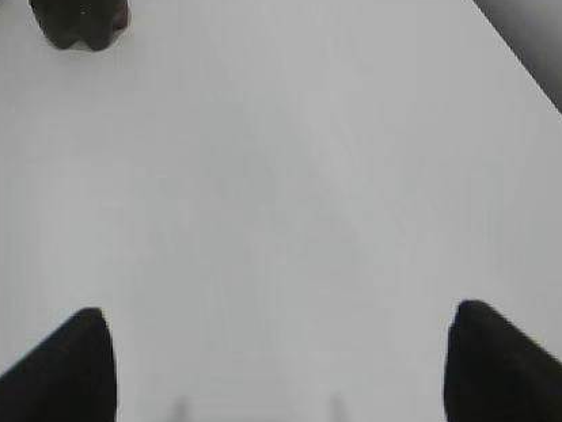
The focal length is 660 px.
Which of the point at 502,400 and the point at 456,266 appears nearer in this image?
the point at 502,400

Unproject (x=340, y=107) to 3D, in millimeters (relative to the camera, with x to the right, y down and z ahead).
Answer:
(32, -55, 355)

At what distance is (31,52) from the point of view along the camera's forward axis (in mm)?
389

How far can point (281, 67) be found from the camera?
37.5 cm

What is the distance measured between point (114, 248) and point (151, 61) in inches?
4.96

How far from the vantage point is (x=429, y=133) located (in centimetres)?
34.2

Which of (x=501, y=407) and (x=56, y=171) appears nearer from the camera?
(x=501, y=407)

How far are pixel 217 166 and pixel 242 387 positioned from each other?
116 mm

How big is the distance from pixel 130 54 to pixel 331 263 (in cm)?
17.9

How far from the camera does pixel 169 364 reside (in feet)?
0.90

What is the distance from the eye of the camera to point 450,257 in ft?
0.98

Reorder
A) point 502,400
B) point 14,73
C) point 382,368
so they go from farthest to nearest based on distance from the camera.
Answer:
point 14,73 > point 382,368 > point 502,400

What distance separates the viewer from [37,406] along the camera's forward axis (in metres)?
0.09

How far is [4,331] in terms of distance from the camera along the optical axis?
11.19 inches

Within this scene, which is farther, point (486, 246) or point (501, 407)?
point (486, 246)

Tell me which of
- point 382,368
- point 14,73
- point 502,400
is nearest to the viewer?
point 502,400

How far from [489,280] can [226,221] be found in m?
0.12

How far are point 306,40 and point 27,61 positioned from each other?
15.9cm

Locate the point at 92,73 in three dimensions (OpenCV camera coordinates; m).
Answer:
(-0.105, -0.077, 0.376)

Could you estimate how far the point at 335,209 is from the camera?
316mm

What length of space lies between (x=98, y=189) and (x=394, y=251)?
146 millimetres

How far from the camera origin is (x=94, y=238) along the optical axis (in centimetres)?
31.1

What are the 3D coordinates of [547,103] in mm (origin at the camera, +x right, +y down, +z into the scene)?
(141, -57, 353)
